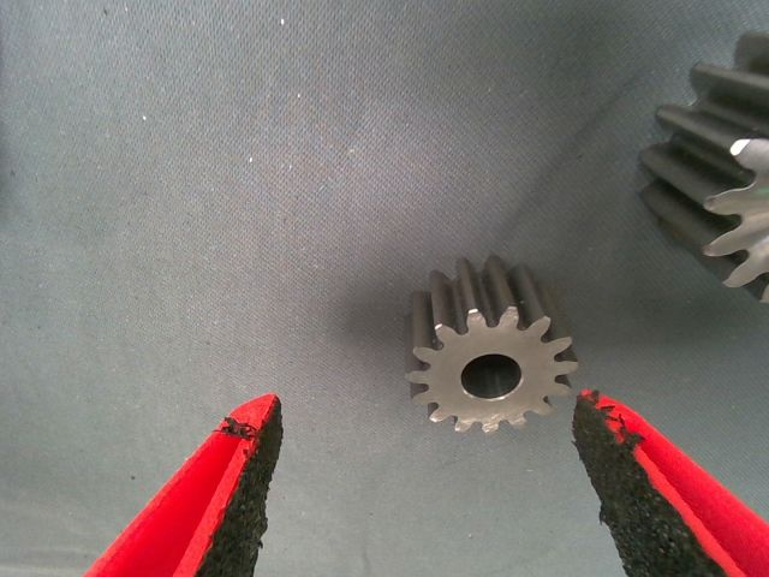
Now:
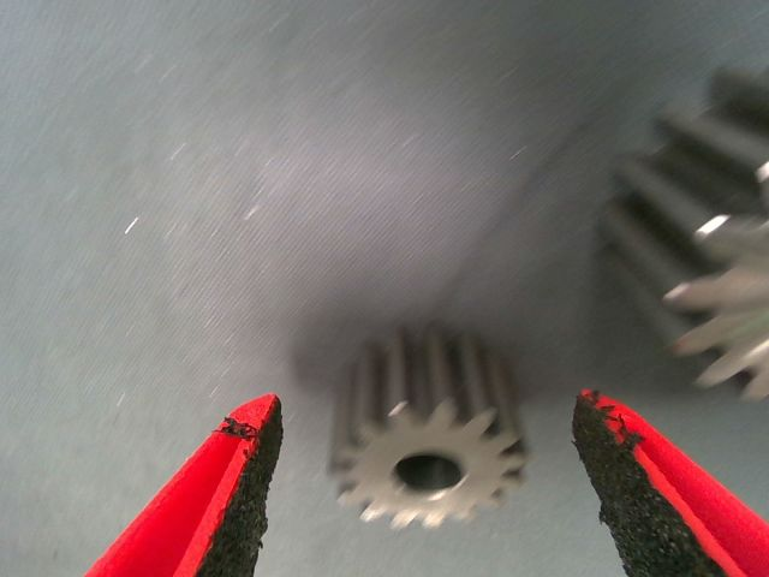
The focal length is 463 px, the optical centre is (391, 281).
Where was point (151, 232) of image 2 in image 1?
[267, 165]
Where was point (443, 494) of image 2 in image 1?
[503, 398]
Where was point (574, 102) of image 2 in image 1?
[625, 61]
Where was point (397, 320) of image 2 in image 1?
[463, 252]
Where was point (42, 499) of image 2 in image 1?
[132, 419]
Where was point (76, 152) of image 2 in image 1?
[217, 93]
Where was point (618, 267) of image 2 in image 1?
[657, 201]
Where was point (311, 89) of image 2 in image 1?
[414, 44]
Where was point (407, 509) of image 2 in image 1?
[470, 412]
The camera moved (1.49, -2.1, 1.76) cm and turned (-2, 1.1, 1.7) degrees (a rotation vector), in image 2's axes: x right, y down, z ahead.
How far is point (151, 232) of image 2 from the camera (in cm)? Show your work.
In image 1: (267, 165)
Lens distortion: small
With the camera's turn undone = (267, 165) rotated by (2, -1.1, -1.7) degrees = (253, 151)
Disparity in x = 253 − 151 = 102 px
Pixels from centre = 253 − 391 = -138 px
Depth = (focal length × move right − pixels from centre × move ahead) ÷ disparity = (463 × 1.49 − (-138) × 1.76) ÷ 102 = (689.87 − (-242.88)) ÷ 102 = 932.75 ÷ 102 = 9.1 cm
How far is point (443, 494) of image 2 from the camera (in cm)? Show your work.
In image 1: (503, 398)
Lens distortion: small
With the camera's turn undone = (503, 398) rotated by (2, -1.1, -1.7) degrees = (496, 377)
Disparity in y = 377 − 494 = -117 px
Pixels from centre = 377 − 281 = 96 px
Depth = (focal length × move down − pixels from centre × move ahead) ÷ disparity = (463 × (-2.1) − 96 × 1.76) ÷ (-117) = (-972.3 − 168.96) ÷ (-117) = -1141.26 ÷ (-117) = 9.8 cm
